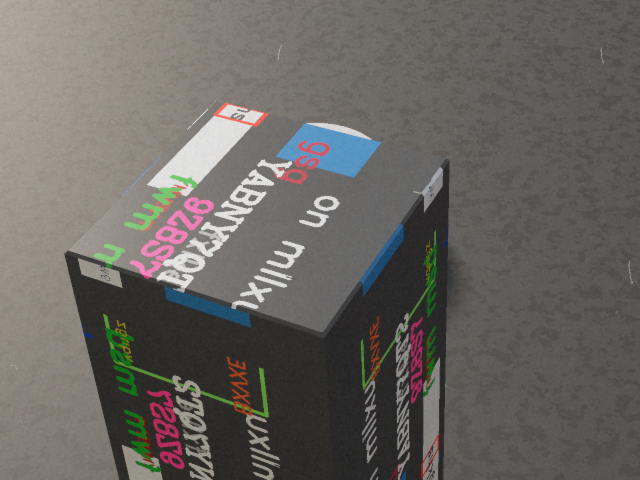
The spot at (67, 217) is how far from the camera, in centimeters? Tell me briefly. About 65.3 cm from the camera.
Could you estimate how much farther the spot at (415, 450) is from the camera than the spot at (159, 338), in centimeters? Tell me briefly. Around 6.5 cm deeper.
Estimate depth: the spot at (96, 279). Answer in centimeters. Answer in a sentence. The spot at (96, 279) sits about 31.3 cm away.
